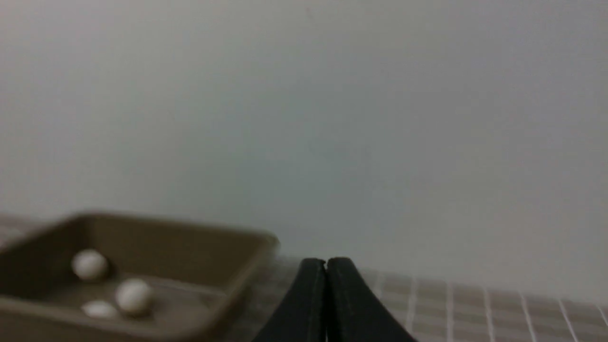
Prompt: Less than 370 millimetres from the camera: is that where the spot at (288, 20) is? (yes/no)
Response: No

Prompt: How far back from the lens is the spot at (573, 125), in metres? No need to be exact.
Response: Approximately 0.51 metres.

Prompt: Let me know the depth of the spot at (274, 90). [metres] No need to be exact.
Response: I'd estimate 0.57 metres.

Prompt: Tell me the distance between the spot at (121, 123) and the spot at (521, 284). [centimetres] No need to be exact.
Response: Just about 61 centimetres.

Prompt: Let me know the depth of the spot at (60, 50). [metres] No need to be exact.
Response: Looks like 0.62 metres.

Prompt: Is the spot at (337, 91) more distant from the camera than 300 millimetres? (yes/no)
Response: Yes

